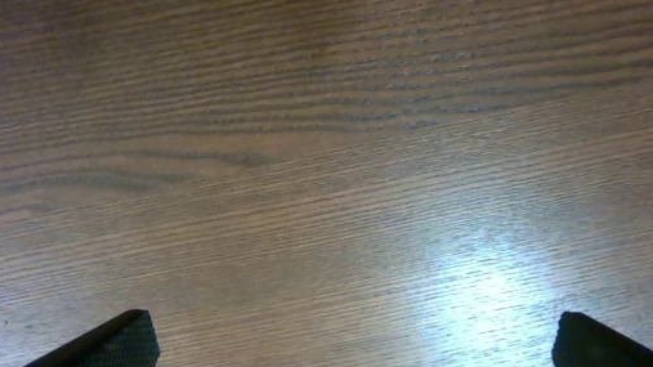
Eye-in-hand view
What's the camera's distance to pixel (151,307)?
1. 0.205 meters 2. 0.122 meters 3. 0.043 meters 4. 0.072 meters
1
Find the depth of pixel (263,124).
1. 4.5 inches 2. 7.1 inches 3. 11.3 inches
2
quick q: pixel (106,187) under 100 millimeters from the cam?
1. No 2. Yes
1
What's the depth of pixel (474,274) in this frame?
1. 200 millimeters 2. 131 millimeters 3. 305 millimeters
1
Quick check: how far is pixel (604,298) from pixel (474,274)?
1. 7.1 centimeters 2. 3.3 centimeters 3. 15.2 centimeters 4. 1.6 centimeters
1
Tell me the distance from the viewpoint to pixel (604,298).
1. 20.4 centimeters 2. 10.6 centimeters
1
